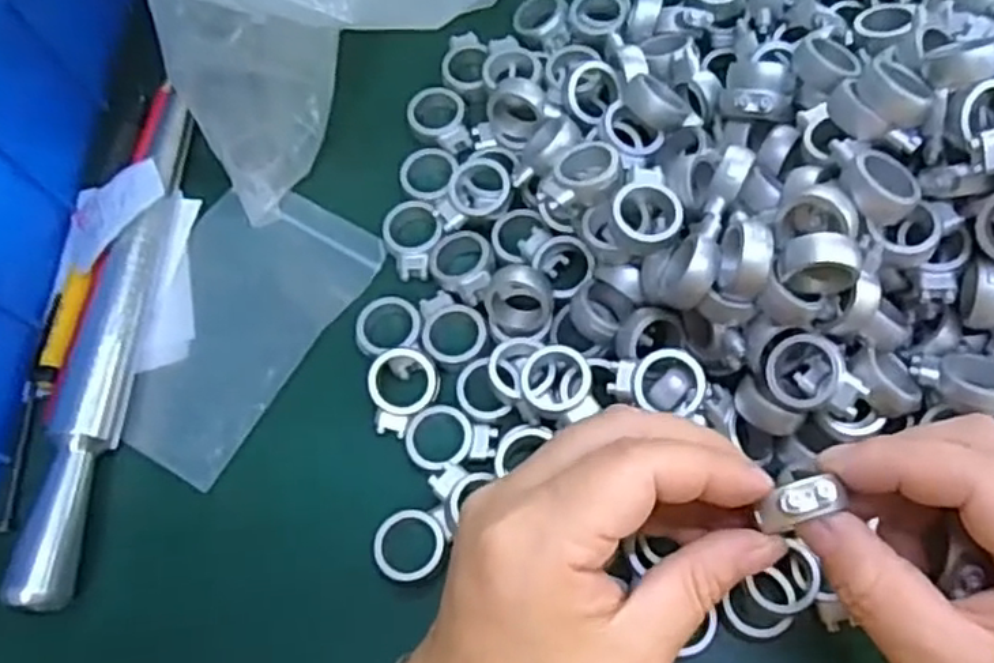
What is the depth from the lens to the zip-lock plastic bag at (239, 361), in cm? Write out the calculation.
Edge pixels: (315, 205), (145, 459)
Real size across the view ≈ 12.6 cm
Size in the image = √((315 - 145)² + (459 - 205)²) = 306 px
Focal length ≈ 830 px
Distance = focal length × real size / size in the image = 830 × 12.6 / 306 = 34.2 cm
